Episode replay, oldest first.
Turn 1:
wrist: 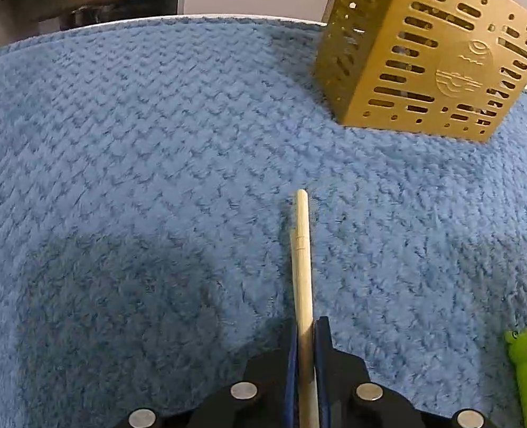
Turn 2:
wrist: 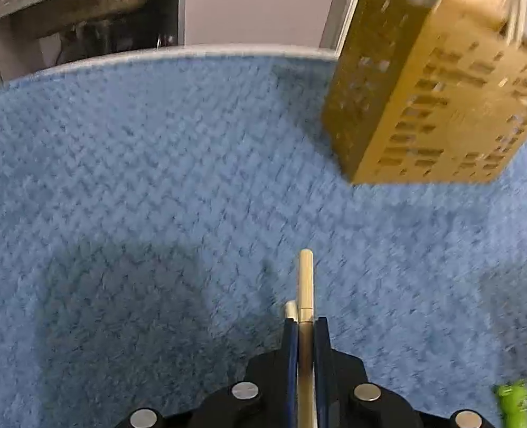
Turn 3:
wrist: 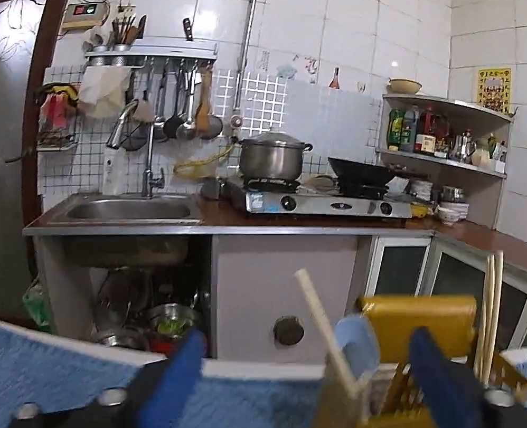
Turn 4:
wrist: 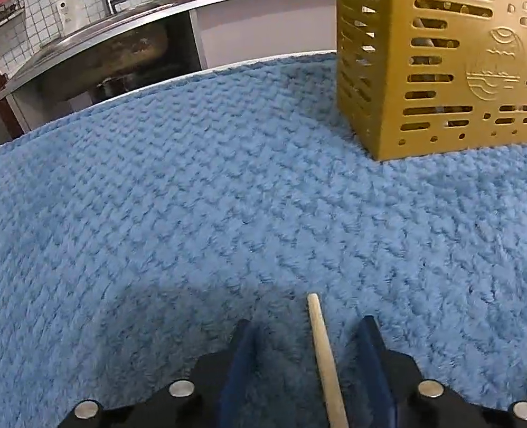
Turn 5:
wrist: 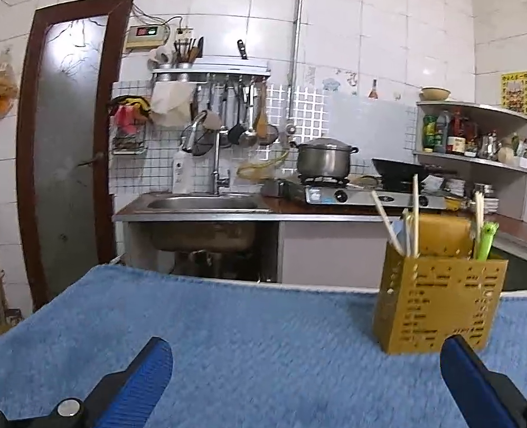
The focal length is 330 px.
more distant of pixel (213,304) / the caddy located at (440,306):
pixel (213,304)
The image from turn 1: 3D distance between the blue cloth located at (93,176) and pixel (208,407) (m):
0.138
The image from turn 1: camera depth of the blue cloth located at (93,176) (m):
0.159
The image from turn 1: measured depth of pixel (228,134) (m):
0.188
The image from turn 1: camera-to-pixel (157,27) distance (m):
0.277
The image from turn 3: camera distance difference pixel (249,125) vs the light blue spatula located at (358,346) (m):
1.286
